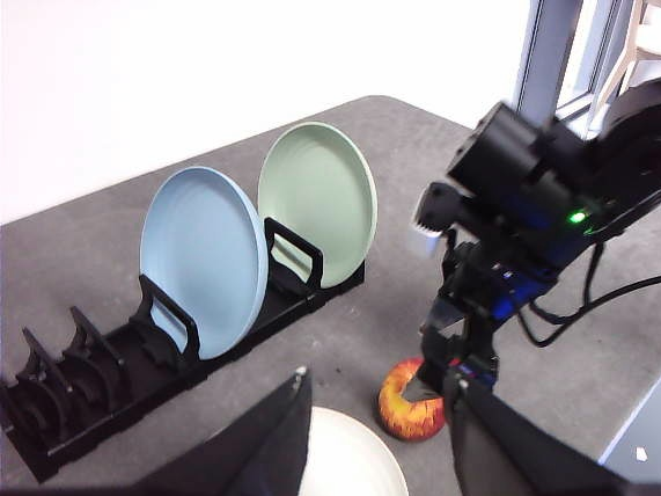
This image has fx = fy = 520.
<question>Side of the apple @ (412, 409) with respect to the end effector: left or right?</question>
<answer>right</answer>
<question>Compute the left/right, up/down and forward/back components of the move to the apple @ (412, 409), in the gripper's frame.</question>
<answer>3.1 cm to the right, 20.7 cm down, 29.2 cm forward</answer>
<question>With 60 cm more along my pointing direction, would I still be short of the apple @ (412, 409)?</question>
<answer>no</answer>
